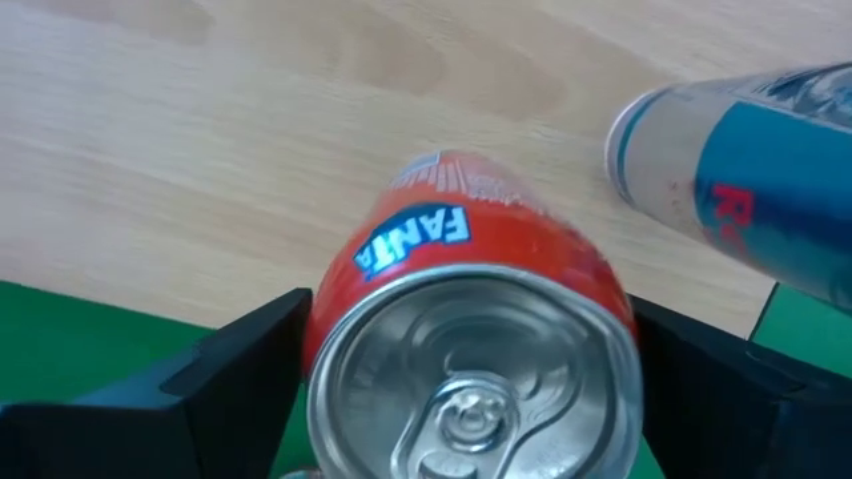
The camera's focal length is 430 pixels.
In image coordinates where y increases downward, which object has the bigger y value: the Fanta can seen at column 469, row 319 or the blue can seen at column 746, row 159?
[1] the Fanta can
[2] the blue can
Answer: [1]
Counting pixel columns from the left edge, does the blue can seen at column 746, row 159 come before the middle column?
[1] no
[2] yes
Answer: [1]
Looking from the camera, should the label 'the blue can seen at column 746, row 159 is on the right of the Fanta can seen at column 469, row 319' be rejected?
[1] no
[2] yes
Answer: [1]
